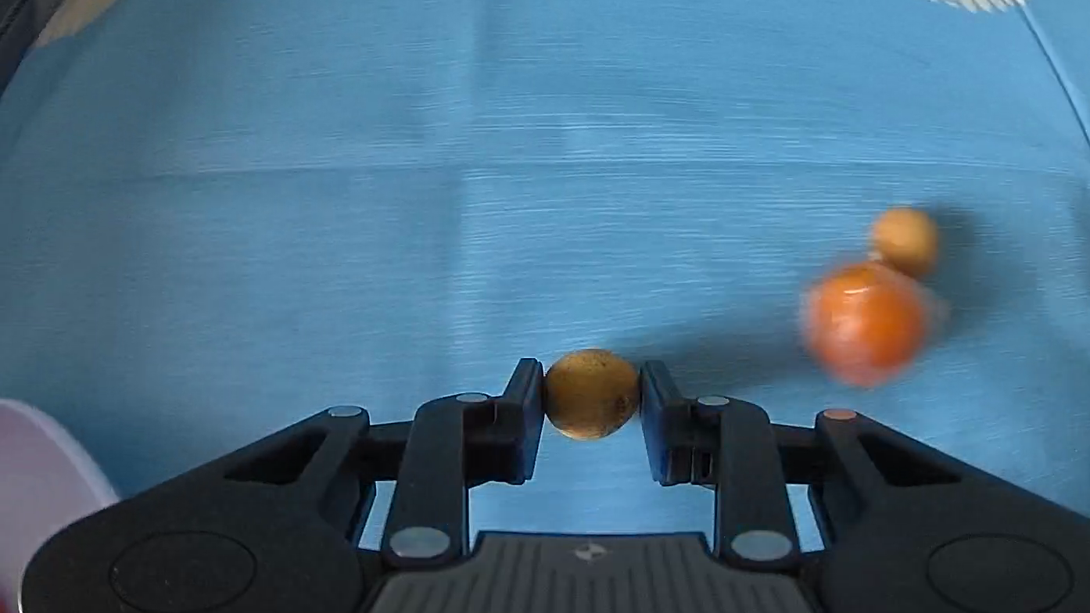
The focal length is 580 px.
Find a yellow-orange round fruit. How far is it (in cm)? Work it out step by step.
Location: (592, 386)
Edge pixels: (591, 349), (591, 439)
Span in the image = 439 - 349 = 90 px
True span ~ 2.3 cm
Distance = focal length * true span / span in the image = 580 * 2.3 / 90 = 14.8 cm
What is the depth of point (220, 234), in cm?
19.1
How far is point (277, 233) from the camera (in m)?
0.192
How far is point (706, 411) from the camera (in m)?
0.105
